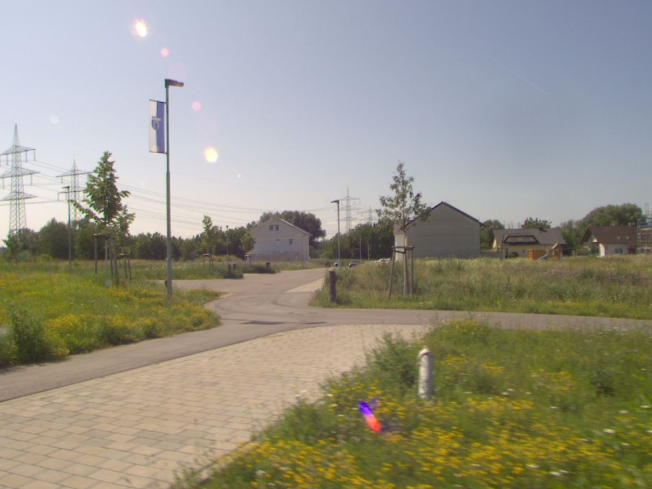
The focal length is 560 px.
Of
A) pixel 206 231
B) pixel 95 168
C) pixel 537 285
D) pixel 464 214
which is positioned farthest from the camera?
pixel 464 214

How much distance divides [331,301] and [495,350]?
9287 mm

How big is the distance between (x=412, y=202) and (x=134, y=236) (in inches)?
681

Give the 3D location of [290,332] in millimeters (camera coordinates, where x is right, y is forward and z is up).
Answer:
(-711, 11057, -1678)

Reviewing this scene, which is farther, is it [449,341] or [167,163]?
[167,163]

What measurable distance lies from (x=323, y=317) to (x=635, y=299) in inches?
409

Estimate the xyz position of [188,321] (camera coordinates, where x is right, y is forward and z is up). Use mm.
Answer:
(-3088, 12236, -1670)

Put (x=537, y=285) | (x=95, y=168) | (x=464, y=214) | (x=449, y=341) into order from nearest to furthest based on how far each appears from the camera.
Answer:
(x=449, y=341), (x=95, y=168), (x=537, y=285), (x=464, y=214)

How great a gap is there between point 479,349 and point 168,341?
5271 mm

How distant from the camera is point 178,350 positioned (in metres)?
8.70

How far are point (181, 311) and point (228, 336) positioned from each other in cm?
341

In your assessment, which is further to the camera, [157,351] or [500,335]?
[500,335]

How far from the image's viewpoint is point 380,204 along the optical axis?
1861cm

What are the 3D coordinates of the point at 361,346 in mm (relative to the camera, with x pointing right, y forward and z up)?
(565, 9019, -1580)

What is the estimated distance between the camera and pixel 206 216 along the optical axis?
43.4 metres

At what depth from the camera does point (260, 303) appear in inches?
779

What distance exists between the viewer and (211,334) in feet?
35.5

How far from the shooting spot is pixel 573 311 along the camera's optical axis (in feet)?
48.2

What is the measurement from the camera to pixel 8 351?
24.1 ft

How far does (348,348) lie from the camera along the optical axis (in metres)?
8.86

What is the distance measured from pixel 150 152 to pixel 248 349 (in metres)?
8.99

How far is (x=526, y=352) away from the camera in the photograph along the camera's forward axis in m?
8.35
